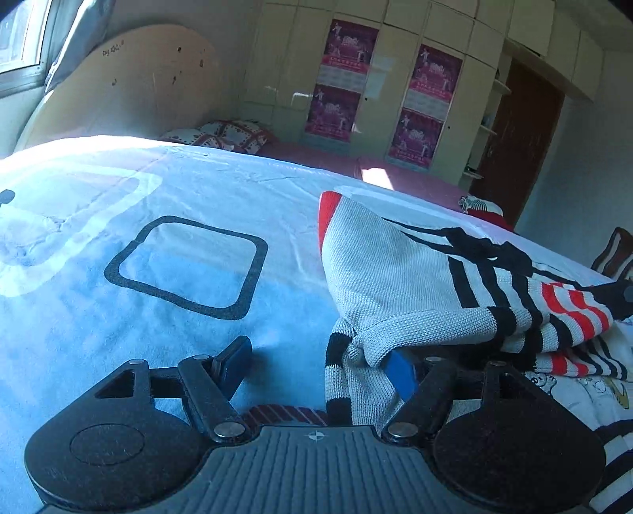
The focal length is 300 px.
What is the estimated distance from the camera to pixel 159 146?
414 mm

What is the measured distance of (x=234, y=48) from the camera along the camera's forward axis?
159.0 cm

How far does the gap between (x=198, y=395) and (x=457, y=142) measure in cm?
278.6

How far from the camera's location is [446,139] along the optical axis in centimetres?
223.5

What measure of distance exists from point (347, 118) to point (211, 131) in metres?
1.245

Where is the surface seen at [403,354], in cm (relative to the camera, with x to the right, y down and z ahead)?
(3.6, 3.4, 11.7)

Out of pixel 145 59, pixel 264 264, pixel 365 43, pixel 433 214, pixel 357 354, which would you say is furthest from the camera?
pixel 365 43

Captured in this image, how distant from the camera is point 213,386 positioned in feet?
0.260

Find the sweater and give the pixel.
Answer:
[392,277]

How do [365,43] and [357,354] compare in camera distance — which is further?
[365,43]

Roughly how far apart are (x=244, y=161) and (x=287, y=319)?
0.326 meters

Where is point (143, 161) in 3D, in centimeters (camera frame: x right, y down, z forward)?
(-24.5, -15.9, 34.5)

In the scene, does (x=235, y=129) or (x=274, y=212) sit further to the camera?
(x=235, y=129)

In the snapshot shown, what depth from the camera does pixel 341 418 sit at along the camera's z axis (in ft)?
0.402

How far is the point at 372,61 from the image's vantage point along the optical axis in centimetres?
192.6

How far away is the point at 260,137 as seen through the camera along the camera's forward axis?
60.49 inches

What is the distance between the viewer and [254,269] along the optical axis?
210mm

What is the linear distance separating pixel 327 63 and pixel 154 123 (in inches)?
62.19
